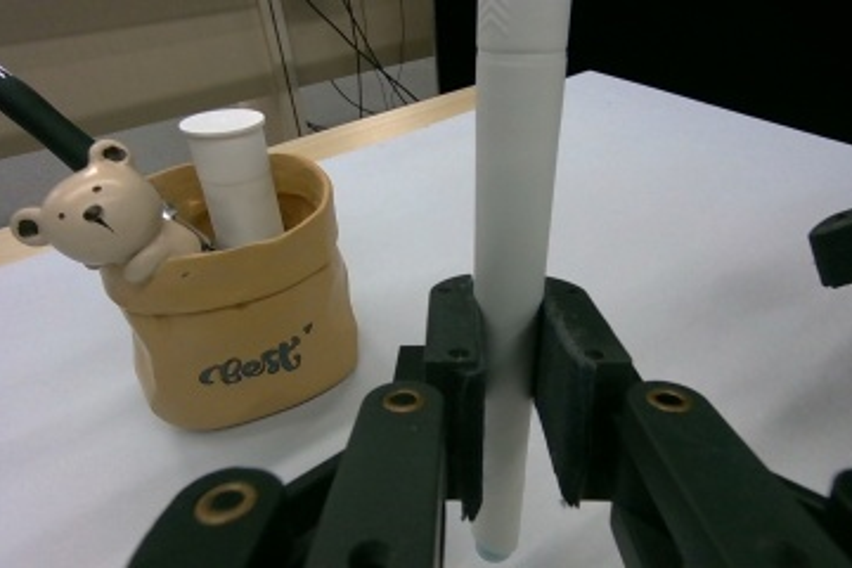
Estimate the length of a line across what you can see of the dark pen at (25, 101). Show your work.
True size ≈ 1.1 cm
Edge pixels: (10, 120), (34, 91)
Apparent size = √((34 - 10)² + (120 - 91)²) = 38 px
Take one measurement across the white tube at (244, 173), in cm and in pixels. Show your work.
True size ≈ 2.2 cm
Edge pixels: (202, 184), (269, 167)
Apparent size = √((269 - 202)² + (184 - 167)²) = 69 px
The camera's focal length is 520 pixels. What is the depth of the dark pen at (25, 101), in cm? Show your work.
Depth = focal length × true size / apparent size = 520 × 1.1 / 38 = 15.1 cm
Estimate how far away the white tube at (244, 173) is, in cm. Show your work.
Depth = focal length × true size / apparent size = 520 × 2.2 / 69 = 16.6 cm
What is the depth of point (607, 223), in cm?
29.7
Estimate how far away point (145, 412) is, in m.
0.200
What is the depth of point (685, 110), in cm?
43.0
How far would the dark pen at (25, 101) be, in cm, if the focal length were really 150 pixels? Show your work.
Depth = focal length × true size / apparent size = 150 × 1.1 / 38 = 4.3 cm
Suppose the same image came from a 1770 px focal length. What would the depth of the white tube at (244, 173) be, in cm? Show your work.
Depth = focal length × true size / apparent size = 1770 × 2.2 / 69 = 56.4 cm
